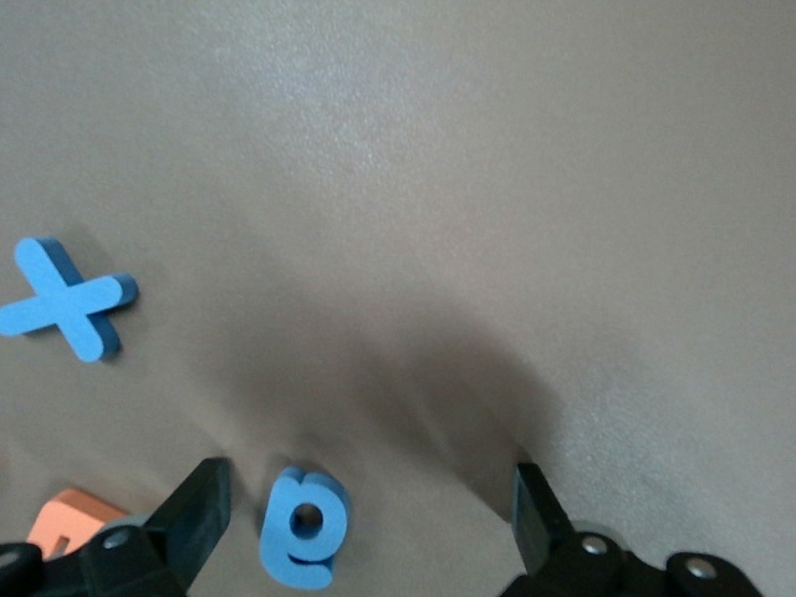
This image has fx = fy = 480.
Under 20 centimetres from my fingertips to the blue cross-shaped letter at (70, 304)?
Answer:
yes
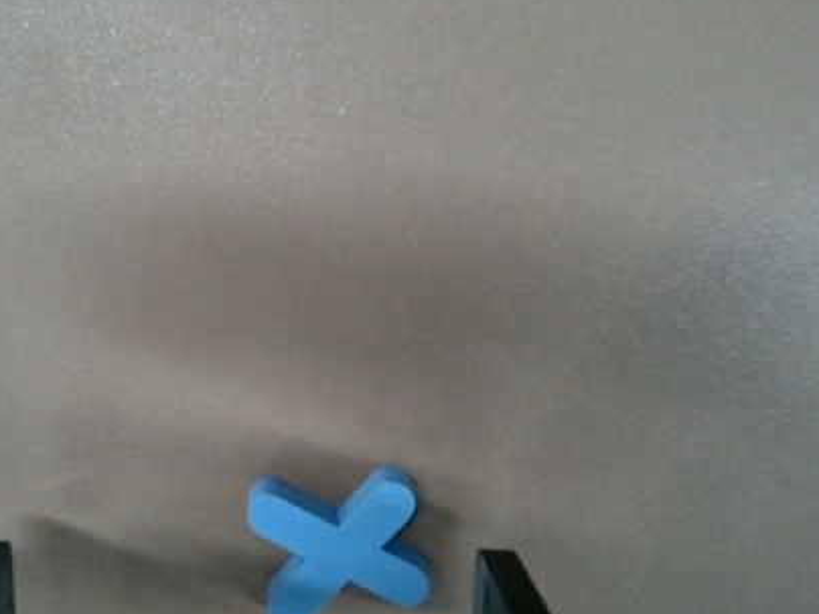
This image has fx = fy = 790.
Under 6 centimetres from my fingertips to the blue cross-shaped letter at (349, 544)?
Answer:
yes
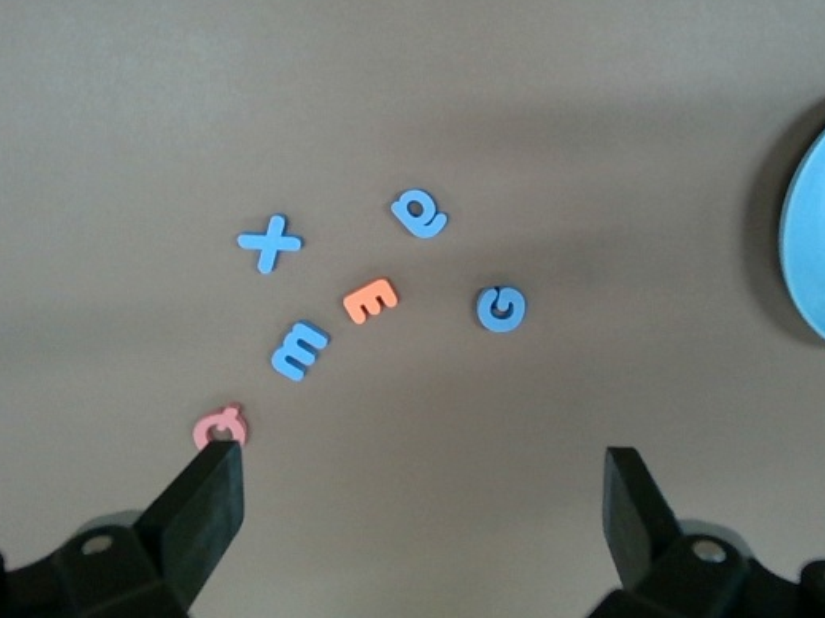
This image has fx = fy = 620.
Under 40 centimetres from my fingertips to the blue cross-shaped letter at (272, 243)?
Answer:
yes
